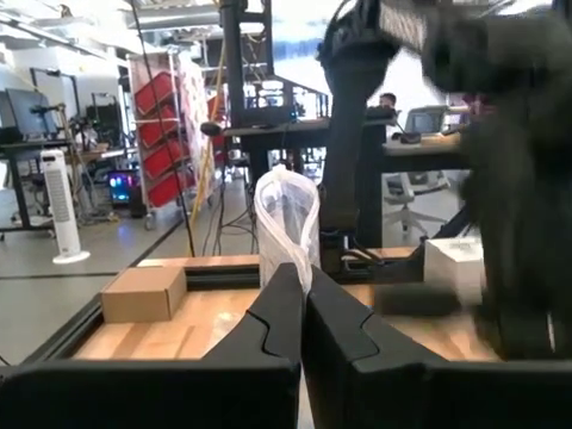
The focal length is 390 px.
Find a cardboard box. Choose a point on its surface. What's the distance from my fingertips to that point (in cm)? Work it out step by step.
Where the fingertips would meet: pixel (298, 285), depth ≈ 11.0 cm
Cardboard box: pixel (142, 298), depth ≈ 58.0 cm
Forward = object depth − fingertip depth = 58.0 − 11.0 = 47.0 cm
Right of the fingertips ≈ -19.1 cm
Down from the fingertips ≈ 10.2 cm
Total distance = √(forward² + right² + down²) = √(47.0² + (-19.1)² + 10.2²) = 51.7 cm
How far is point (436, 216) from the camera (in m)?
3.474
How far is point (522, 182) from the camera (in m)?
0.208
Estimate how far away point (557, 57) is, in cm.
18.9
